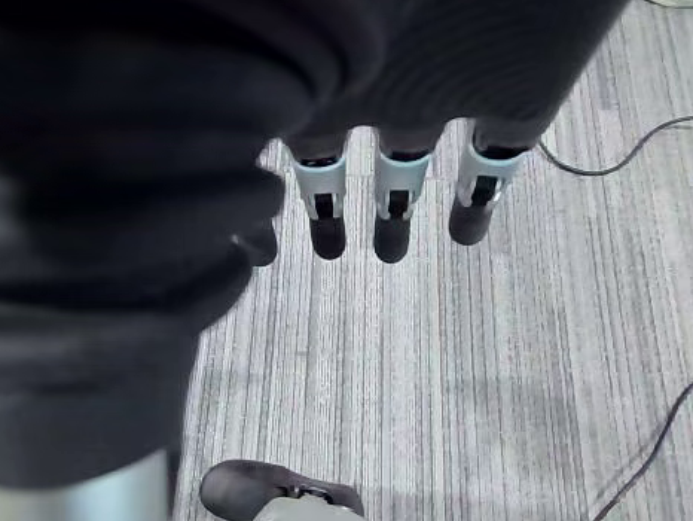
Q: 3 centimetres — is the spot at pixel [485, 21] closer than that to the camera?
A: no
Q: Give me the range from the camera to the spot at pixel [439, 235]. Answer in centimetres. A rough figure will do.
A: about 72 centimetres
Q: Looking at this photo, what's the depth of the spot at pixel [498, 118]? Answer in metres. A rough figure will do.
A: about 0.11 metres
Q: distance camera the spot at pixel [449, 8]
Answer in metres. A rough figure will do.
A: about 0.07 metres
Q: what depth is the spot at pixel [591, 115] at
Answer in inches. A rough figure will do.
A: about 32 inches
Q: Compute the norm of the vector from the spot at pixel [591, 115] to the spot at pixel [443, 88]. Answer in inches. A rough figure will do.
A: about 34 inches
